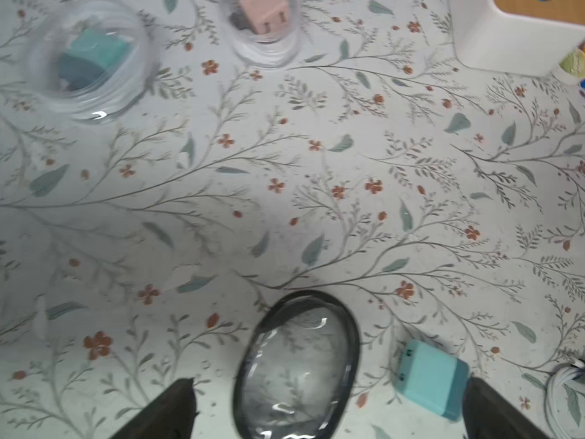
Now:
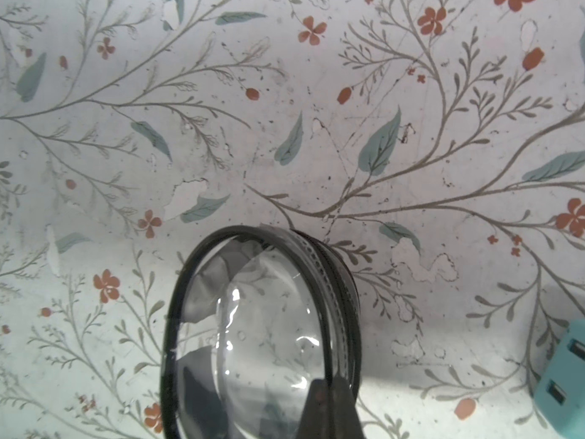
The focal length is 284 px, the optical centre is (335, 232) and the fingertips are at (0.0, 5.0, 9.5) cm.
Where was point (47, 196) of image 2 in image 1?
[44, 271]
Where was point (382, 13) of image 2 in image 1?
[314, 183]
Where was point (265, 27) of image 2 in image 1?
[248, 178]
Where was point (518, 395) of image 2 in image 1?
[387, 386]
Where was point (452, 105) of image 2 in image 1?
[348, 232]
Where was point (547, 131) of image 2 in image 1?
[390, 248]
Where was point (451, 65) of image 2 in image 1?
[347, 213]
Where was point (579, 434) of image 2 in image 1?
[409, 391]
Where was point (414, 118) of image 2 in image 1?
[330, 237]
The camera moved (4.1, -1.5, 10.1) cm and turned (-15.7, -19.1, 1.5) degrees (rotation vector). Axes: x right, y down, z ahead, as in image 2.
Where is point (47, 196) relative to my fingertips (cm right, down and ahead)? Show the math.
In image 1: (44, 271)
Lens distortion: small
Corrected for the turn = (44, 271) rotated by (15.7, 19.1, -1.5) degrees = (193, 197)
Parallax in x = 193 − 47 = 146 px
Pixels from centre = 193 − 335 = -142 px
Depth = (focal length × move right − pixels from centre × move ahead) / parallax = (284 × 4.1 − (-142) × 10.1) / 146 = (1164.4 − (-1434.2)) / 146 = 2598.6 / 146 = 17.8 cm
Right of the camera ≈ -18.1 cm
Down from the camera ≈ -2.1 cm
Offset = (right, down, depth) − fingertips = (-18.1, -2.1, 17.8) − (0.0, 5.0, 9.5) = (-18.1, -7.1, 8.3) cm
Between the fingers? no
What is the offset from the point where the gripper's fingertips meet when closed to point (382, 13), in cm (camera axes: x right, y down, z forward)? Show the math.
In image 1: (314, 183)
Lens distortion: small, but non-square pixels can throw off triangulation
Depth ≈ 13.4 cm
Right of the camera ≈ 2.2 cm
Down from the camera ≈ -9.7 cm
Offset = (right, down, depth) − fingertips = (2.2, -9.7, 13.4) − (0.0, 5.0, 9.5) = (2.2, -14.7, 3.9) cm
Between the fingers? no
